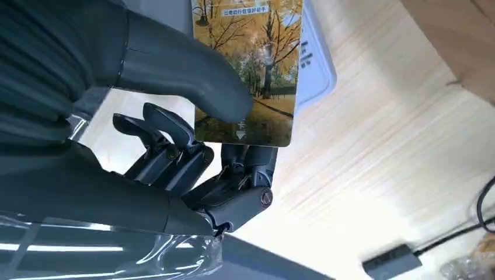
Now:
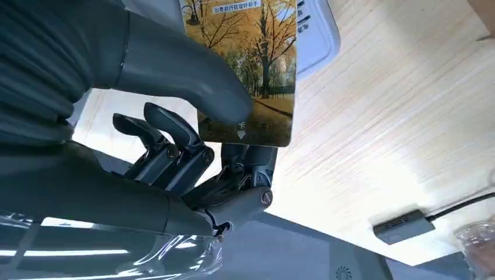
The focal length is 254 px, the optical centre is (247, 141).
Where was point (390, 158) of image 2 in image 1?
[377, 191]
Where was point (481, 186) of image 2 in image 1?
[461, 221]
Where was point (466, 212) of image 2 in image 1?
[450, 246]
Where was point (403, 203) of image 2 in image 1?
[390, 238]
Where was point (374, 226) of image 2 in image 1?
[364, 263]
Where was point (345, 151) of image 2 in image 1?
[336, 183]
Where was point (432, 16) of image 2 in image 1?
[409, 63]
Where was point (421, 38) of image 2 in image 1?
[401, 80]
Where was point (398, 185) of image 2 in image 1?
[385, 218]
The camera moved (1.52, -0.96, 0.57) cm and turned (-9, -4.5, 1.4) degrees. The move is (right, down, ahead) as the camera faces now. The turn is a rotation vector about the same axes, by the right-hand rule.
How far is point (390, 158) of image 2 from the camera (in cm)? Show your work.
Same point in image 1: (377, 191)
Lens distortion: small
With the camera's turn undone = (377, 191) rotated by (9, 4.5, -1.4) degrees = (401, 148)
Shift in x = 401 - 390 = 11 px
Pixels from centre = 401 - 247 = 154 px
Depth = (focal length × move right - pixels from centre × move ahead) / shift = (254 × 1.52 - 154 × 0.57) / 11 = (386.08 - 87.78) / 11 = 298.3 / 11 = 27.1 cm
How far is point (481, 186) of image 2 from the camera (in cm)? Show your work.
Same point in image 1: (461, 221)
Lens distortion: small
With the camera's turn undone = (461, 221) rotated by (9, 4.5, -1.4) degrees = (490, 177)
Shift in x = 490 - 481 = 9 px, too small to triangulate
Depth by eye ≈ 31.6 cm
